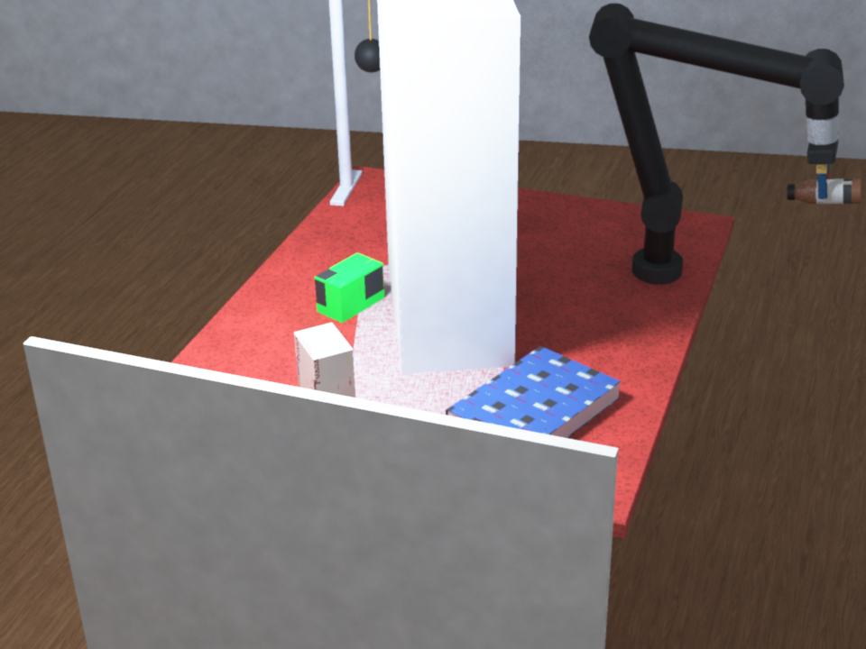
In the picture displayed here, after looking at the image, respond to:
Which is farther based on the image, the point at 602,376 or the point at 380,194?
the point at 380,194

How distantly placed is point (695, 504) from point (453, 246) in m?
1.386

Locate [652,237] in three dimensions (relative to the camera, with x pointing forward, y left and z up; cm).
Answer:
(257.2, -41.8, 16.6)

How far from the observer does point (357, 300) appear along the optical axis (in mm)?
2514

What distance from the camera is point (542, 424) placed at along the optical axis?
2162 millimetres

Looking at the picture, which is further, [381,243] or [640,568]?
[640,568]

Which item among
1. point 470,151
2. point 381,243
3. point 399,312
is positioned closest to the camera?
point 470,151

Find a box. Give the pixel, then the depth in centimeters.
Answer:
[349,287], 248.2 centimeters

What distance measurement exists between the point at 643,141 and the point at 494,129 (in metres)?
0.450

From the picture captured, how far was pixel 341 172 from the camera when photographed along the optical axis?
294.3cm

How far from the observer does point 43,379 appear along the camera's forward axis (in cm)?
200.4

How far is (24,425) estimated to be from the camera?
144.43 inches

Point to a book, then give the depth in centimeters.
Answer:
[540, 396], 222.9 centimeters

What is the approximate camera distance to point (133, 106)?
5432 mm

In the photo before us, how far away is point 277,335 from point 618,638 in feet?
3.520

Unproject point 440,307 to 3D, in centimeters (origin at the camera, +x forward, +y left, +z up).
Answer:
(229.1, -1.3, 2.8)

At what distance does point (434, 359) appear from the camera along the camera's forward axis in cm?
234.5

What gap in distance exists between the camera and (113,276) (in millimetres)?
4362

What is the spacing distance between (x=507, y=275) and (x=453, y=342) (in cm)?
15.8
